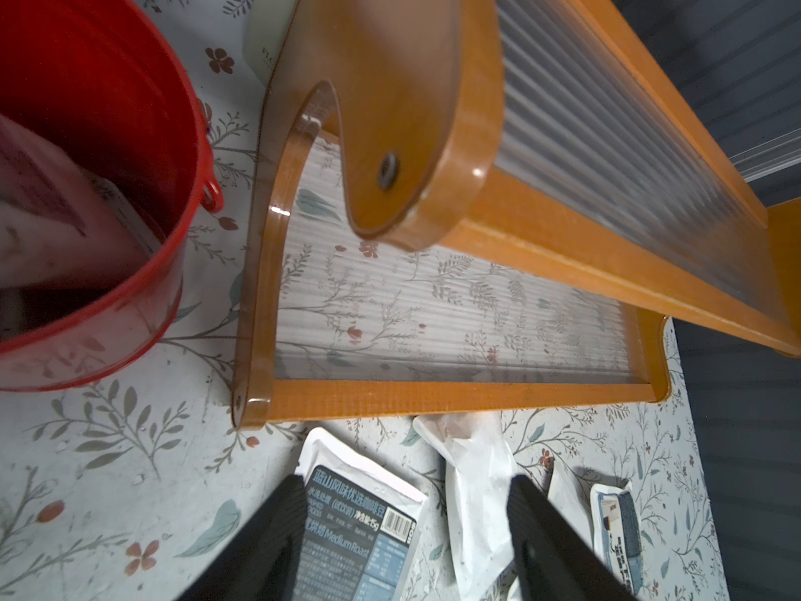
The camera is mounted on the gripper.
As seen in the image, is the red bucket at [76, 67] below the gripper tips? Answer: No.
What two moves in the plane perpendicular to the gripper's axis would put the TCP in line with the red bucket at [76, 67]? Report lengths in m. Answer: The in-plane displacement from the gripper axis to the red bucket at [76, 67] amounts to 0.101 meters left and 0.101 meters up.
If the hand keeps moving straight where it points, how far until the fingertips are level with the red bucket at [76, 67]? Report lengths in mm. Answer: The axial distance from the jaws to the red bucket at [76, 67] is 61 millimeters.
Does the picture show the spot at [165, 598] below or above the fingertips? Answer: The spot at [165, 598] appears below the fingertips in the picture.
